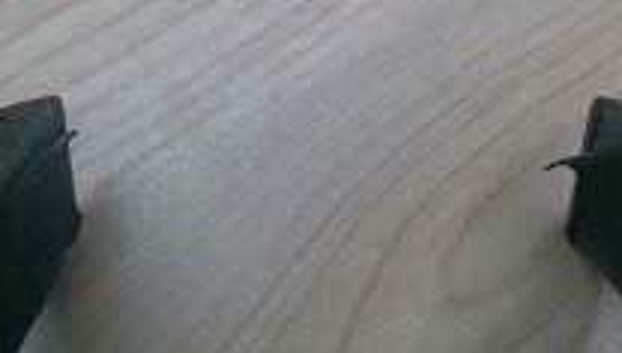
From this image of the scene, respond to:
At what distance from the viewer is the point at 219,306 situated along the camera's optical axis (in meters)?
0.10

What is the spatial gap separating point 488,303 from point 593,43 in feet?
0.17

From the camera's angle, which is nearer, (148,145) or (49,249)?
(49,249)

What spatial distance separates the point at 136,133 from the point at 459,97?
5.6 cm

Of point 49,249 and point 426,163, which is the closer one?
point 49,249

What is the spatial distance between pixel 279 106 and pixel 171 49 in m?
0.02

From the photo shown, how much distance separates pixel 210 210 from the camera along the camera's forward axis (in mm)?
103

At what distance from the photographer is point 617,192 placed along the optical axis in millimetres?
86

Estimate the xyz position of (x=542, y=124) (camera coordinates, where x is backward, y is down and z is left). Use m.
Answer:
(-0.112, -0.009, -0.039)

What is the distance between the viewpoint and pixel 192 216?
102 mm

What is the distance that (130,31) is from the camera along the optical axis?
0.12 metres

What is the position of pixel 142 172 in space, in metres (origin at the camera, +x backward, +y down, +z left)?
(-0.105, -0.001, 0.028)

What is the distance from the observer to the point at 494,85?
0.12 m

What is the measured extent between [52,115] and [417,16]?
0.07m

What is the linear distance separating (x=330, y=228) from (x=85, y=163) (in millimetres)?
42

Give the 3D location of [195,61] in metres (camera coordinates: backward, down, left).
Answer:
(-0.114, -0.020, 0.021)

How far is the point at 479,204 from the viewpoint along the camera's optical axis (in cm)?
10.6

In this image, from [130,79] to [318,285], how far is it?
0.159ft

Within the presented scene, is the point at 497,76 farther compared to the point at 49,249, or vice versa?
the point at 497,76

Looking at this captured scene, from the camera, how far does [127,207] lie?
0.336ft

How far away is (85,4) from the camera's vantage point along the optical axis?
11.7 cm
